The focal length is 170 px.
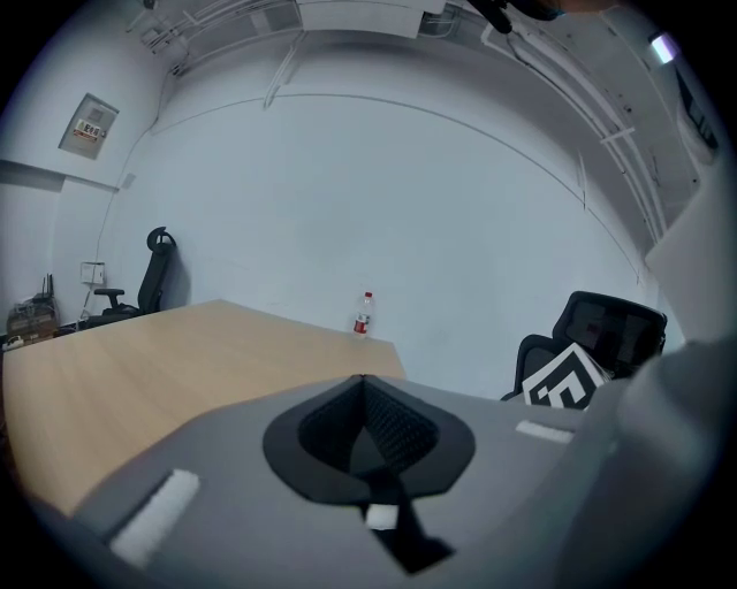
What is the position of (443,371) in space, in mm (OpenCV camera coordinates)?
(445, 452, 895)

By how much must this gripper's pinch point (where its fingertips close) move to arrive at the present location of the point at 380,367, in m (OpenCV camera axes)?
(0.044, 0.218, 0.482)

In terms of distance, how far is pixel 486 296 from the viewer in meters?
0.863

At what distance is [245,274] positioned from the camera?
82.6 cm

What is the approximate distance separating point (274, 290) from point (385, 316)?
1.913 ft

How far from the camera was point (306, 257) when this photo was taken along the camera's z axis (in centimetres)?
82.4

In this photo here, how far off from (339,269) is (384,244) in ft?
0.824

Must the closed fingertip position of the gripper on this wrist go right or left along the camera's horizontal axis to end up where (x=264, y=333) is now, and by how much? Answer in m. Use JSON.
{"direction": "left", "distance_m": 0.410}

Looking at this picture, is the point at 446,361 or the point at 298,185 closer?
the point at 298,185

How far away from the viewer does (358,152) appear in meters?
0.774

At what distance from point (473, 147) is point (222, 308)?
1678 millimetres

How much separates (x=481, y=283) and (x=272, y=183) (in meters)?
1.264

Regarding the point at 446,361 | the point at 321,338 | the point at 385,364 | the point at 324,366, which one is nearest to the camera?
the point at 324,366

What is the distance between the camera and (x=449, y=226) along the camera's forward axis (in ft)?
2.698

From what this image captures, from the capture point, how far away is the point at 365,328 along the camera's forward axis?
0.797 m

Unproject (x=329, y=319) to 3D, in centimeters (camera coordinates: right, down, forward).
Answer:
(-18.1, 13.6, 85.6)

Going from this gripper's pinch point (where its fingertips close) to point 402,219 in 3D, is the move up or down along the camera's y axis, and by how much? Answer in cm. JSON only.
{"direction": "up", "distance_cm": 41.7}

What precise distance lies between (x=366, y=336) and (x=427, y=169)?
945 millimetres

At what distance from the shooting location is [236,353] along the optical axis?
0.436 m

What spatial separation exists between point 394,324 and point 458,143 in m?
1.141

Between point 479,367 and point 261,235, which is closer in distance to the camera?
point 261,235

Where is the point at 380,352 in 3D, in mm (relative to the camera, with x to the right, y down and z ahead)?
(63, 260, 720)

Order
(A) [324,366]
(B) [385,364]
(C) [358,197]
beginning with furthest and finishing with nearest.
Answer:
(C) [358,197] > (B) [385,364] > (A) [324,366]

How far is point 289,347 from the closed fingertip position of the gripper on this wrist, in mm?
557

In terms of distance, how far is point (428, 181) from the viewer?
0.797 metres

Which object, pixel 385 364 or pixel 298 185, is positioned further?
pixel 298 185

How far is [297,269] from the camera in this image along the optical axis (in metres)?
0.829
